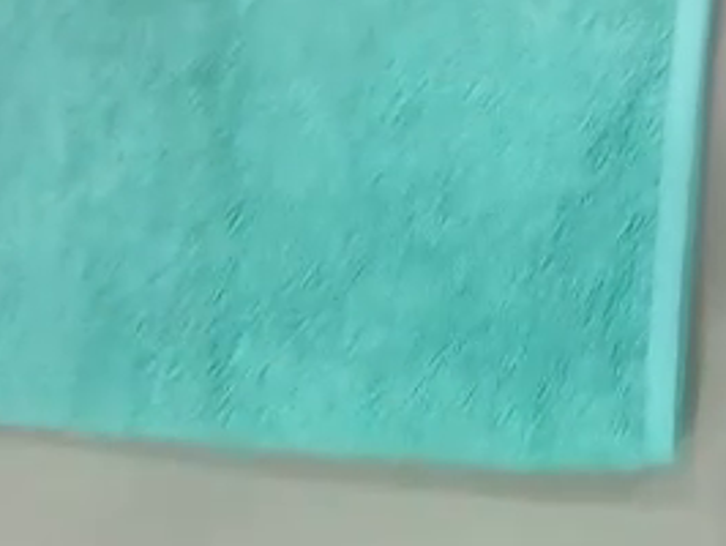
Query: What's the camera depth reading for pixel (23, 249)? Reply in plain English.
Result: Pixel (23, 249) sits 31.1cm from the camera.
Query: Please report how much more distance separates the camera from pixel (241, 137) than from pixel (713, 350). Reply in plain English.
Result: Taking pixel (713, 350) as the reference, pixel (241, 137) is farther away by 4.3cm.
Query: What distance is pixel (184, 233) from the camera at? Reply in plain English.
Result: Measured from the camera, pixel (184, 233) is 28.9cm away.
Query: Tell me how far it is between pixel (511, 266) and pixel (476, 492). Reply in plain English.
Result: The Euclidean distance from pixel (511, 266) to pixel (476, 492) measures 6.2cm.
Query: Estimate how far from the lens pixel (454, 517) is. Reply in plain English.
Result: Looking through the camera, pixel (454, 517) is about 26.5cm away.
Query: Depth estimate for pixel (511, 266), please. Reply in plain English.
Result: Measured from the camera, pixel (511, 266) is 25.4cm away.
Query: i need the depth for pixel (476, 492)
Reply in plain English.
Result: In camera coordinates, pixel (476, 492) has a depth of 26.2cm.
